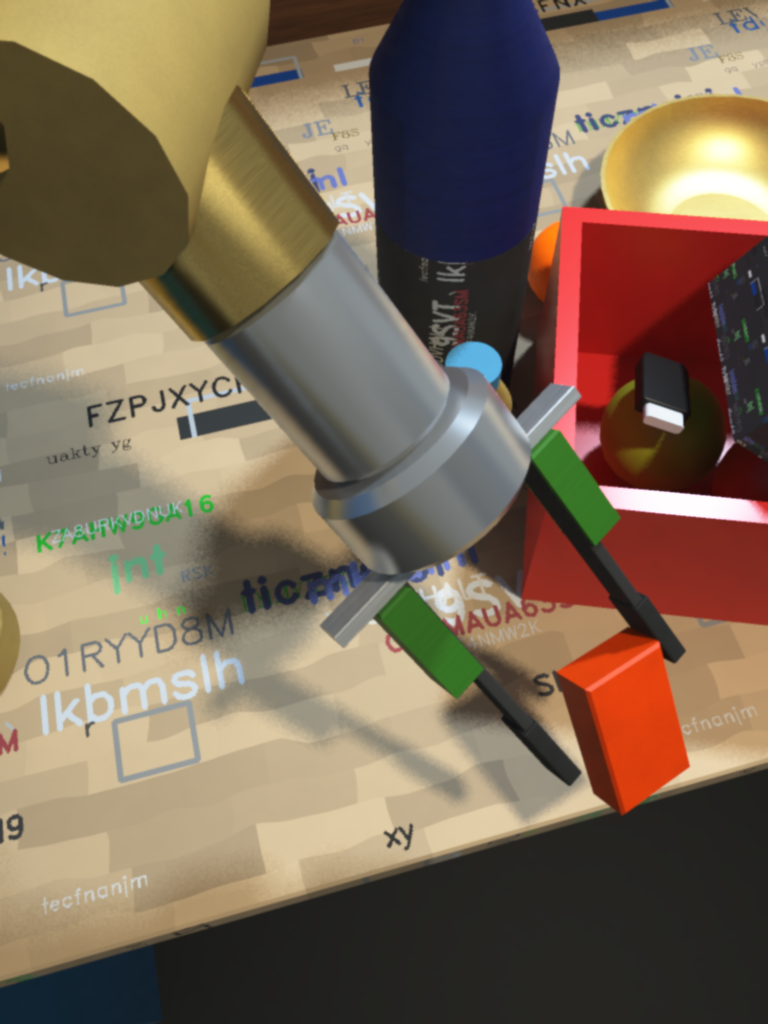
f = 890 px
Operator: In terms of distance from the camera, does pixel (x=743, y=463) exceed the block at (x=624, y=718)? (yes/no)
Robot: yes
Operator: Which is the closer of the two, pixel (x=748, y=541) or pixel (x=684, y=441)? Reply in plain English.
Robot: Pixel (x=748, y=541) is closer.
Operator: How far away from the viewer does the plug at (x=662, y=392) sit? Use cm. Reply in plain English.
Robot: Around 48.9 cm.
